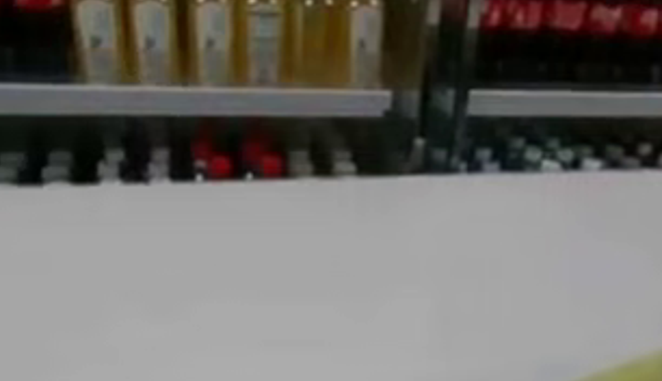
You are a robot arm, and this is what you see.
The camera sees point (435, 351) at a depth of 0.358 metres.
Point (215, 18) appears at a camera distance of 1.005 metres.
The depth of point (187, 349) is 0.349 metres.
